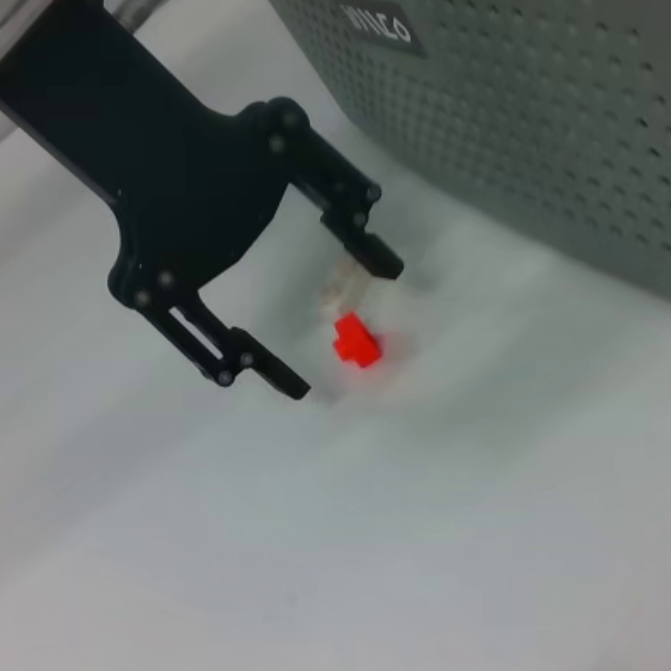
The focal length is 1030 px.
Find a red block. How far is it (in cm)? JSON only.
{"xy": [358, 338], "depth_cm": 39.7}
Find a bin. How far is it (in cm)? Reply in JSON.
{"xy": [591, 79], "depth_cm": 26.7}
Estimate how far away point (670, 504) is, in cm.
29.8
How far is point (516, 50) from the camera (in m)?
0.285
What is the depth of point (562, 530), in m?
0.311
